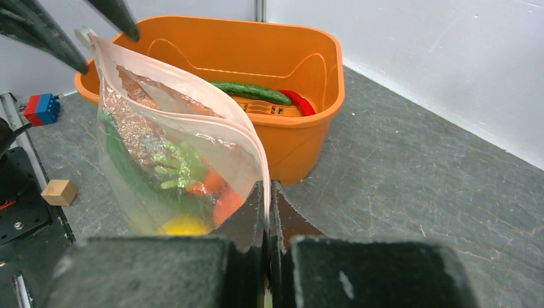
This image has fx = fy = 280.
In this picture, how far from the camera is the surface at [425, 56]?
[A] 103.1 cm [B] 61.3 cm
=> [B]
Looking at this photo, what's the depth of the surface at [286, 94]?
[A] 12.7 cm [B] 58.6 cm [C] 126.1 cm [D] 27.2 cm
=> [B]
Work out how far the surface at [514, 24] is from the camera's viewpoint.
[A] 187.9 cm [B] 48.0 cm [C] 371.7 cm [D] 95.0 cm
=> [B]
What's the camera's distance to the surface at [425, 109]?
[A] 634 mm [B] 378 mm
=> [A]
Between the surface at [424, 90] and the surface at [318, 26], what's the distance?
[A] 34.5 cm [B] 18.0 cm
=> [A]
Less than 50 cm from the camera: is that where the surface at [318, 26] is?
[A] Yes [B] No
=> [B]
